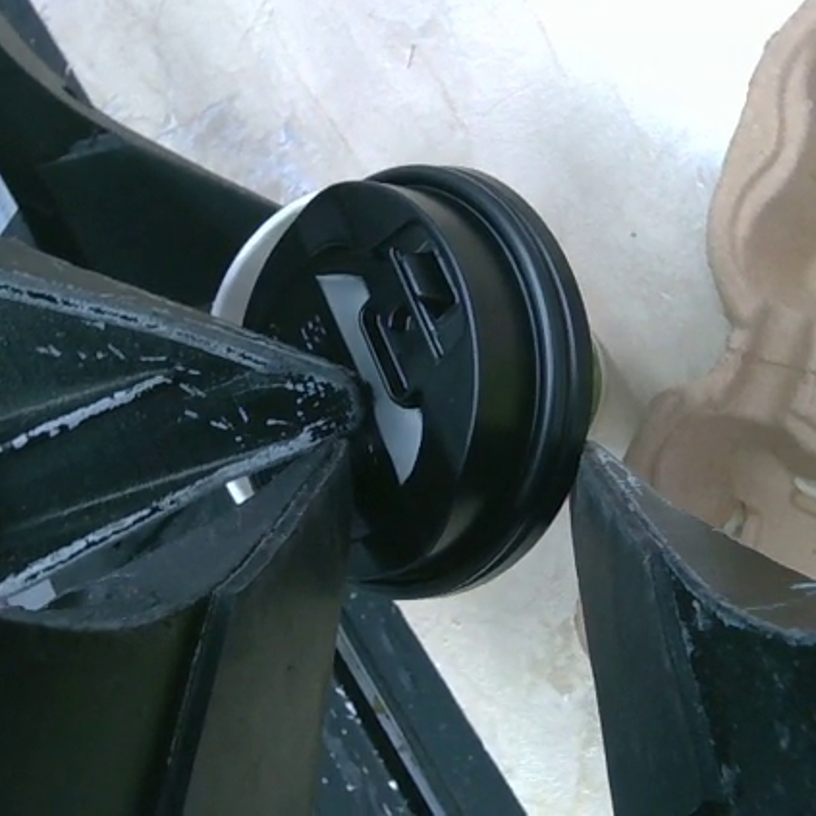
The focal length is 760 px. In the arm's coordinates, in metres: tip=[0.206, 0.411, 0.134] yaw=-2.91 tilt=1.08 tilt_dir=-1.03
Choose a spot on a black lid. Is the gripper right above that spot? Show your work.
Black lid: pixel (419, 276)
Spot straight below the gripper: (459, 456)
Gap right in the image ≈ 0.000 m
Gap up in the image ≈ 0.033 m
Image right, in the arm's axes = (cos(yaw), sin(yaw)) = (cos(-2.91), sin(-2.91)) = (-0.973, -0.230)
Image up, in the arm's axes = (-sin(yaw), cos(yaw)) = (0.230, -0.973)
Move = gap right · image right + gap up · image up = 0.000 · (-0.973, -0.230) + 0.033 · (0.230, -0.973) = (0.008, -0.032) m
Target = tip + move = (0.206, 0.411) + (0.008, -0.032) = (0.214, 0.379) m
Distance to move = √(0.008² + (-0.032)²) = 0.033 m
Lined up (within 0.02 m)? 0.033 ≥ 0.02, so no
